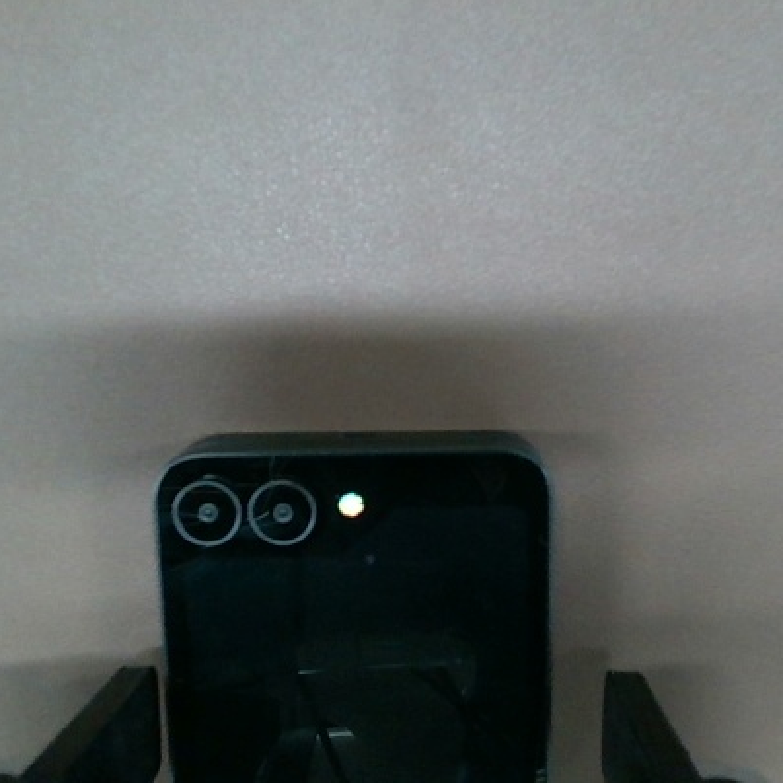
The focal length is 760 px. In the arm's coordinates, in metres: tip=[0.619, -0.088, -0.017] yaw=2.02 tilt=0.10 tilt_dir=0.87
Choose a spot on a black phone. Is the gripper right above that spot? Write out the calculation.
Black phone: pixel (357, 577)
Where the gripper would land: (383, 687)
Offset right in the picture ≈ -0.003 m
Offset up in the picture ≈ 0.038 m
Picture right, in the arm's axes = (cos(yaw), sin(yaw)) = (cos(2.02), sin(2.02)) = (-0.434, 0.901)
Picture up, in the arm's axes = (-sin(yaw), cos(yaw)) = (-0.901, -0.434)
Move = offset right * picture right + offset up * picture up = -0.003 * (-0.434, 0.901) + 0.038 * (-0.901, -0.434) = (-0.033, -0.019) m
Target = tip + move = (0.619, -0.088) + (-0.033, -0.019) = (0.586, -0.107) m
Length of the move = sqrt((-0.033)^2 + (-0.019)^2) = 0.038 m
Lined up (within 0.02 m)? 0.038 >= 0.02, so no
